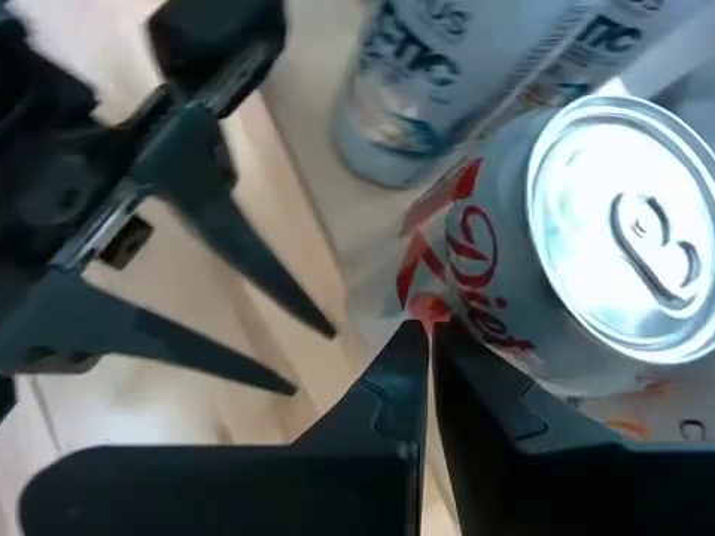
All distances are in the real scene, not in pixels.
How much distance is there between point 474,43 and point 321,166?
0.332ft

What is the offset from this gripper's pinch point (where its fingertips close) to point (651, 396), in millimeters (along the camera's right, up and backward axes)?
(54, -14, -5)

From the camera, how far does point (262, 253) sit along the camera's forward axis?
154 mm

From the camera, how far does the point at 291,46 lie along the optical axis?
21.6 cm

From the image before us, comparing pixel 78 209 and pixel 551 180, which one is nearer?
pixel 551 180

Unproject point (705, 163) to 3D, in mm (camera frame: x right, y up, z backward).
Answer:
(77, 23, -100)

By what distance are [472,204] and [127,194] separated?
11.4 centimetres

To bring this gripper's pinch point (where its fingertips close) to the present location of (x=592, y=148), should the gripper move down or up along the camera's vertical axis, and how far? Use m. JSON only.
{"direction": "up", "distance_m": 0.042}

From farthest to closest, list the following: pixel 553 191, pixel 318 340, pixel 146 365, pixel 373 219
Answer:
pixel 318 340 > pixel 146 365 > pixel 373 219 > pixel 553 191

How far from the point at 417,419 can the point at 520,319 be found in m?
0.038

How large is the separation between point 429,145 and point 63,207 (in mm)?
114

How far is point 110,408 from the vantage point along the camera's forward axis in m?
0.299

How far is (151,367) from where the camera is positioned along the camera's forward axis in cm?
30.9

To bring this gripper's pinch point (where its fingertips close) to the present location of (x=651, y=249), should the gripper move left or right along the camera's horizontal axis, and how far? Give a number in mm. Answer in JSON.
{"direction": "right", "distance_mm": 40}

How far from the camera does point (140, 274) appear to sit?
319 mm

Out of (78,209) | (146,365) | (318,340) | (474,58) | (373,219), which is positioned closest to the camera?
(474,58)

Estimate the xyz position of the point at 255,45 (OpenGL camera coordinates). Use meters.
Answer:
(-0.035, 0.077, -0.168)

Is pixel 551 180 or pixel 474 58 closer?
pixel 551 180

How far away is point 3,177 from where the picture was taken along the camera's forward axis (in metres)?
0.133

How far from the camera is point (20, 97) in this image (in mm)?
134

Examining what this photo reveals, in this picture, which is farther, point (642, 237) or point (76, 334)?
point (76, 334)

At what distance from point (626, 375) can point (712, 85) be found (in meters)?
0.081

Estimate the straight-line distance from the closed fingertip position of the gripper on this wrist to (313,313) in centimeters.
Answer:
5.8

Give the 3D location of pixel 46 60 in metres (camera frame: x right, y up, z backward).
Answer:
(-0.084, 0.056, -0.136)

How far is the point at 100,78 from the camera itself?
33.9 cm

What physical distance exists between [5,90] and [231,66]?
6.6 cm

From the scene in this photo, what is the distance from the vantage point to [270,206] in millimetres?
349
